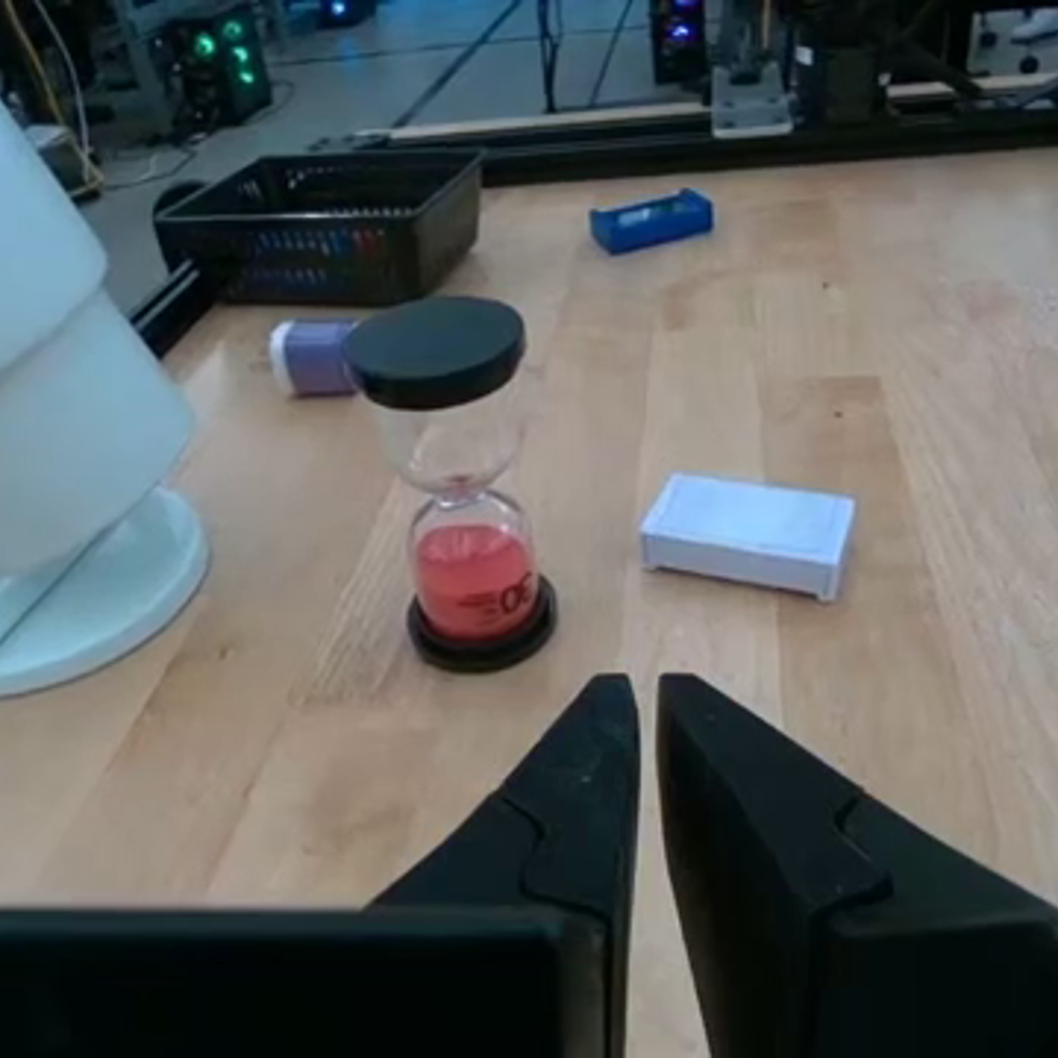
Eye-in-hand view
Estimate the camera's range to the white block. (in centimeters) 29.1 cm
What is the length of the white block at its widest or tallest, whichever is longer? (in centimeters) 6.1 cm
